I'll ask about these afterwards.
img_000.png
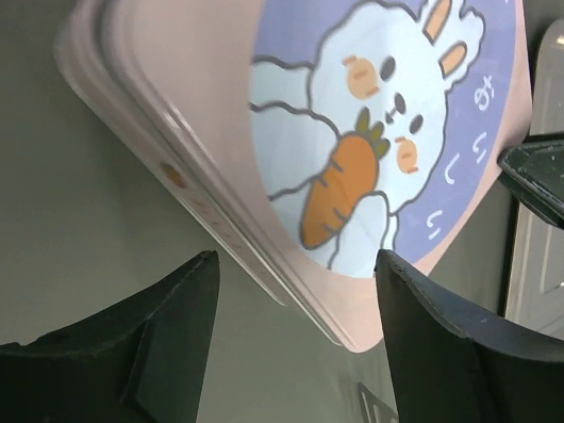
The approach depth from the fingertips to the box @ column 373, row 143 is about four centimetres.
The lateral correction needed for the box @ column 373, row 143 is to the right.
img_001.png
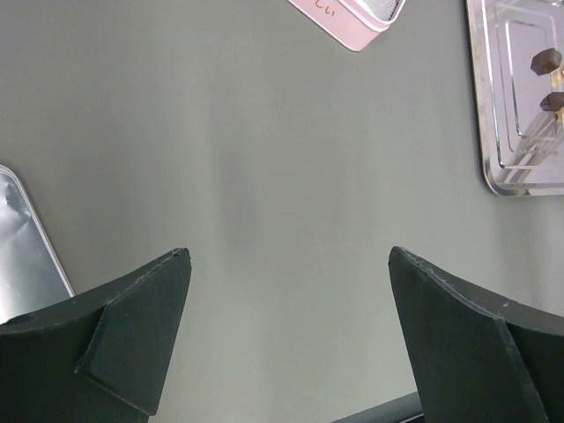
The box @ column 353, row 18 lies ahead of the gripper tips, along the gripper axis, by thirty centimetres.
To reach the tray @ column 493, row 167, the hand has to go right.
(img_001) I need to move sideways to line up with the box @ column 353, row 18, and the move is seven centimetres to the right.
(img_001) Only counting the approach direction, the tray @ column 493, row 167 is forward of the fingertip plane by twenty-seven centimetres.
